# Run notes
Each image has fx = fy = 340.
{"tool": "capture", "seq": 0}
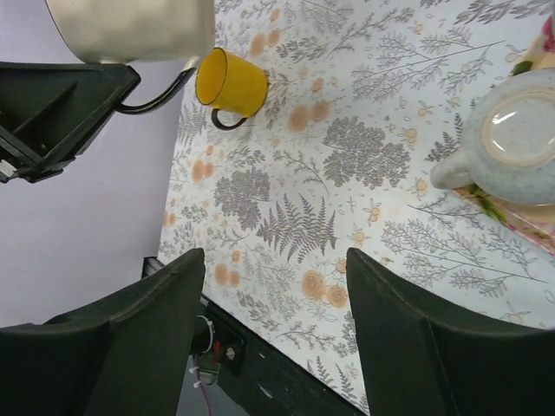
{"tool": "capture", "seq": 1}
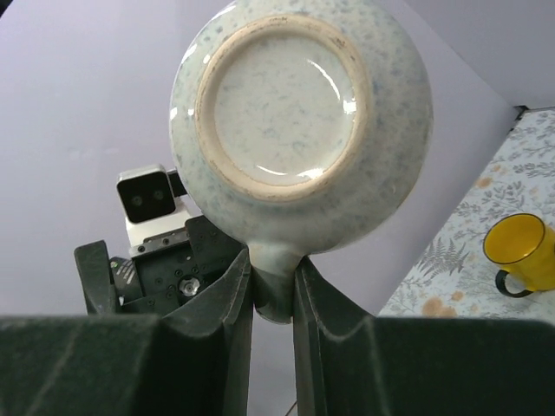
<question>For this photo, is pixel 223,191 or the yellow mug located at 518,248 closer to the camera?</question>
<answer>pixel 223,191</answer>
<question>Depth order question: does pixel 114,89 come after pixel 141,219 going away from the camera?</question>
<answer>yes</answer>
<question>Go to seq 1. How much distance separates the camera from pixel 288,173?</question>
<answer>9.9 cm</answer>
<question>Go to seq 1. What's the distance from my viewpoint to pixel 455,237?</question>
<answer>71.1 cm</answer>
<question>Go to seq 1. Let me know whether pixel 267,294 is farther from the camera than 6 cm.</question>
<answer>yes</answer>
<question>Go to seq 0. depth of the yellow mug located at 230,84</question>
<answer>49.8 cm</answer>
